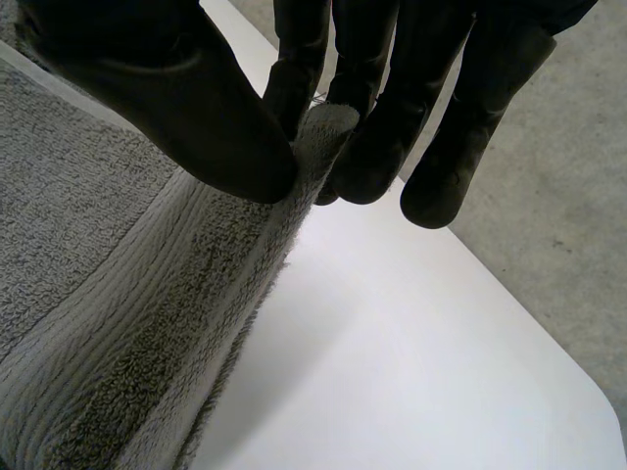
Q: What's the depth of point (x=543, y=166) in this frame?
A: ~570 mm.
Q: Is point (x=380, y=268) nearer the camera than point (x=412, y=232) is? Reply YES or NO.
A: YES.
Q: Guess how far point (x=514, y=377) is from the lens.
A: ~507 mm.
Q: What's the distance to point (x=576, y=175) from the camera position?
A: ~549 mm.
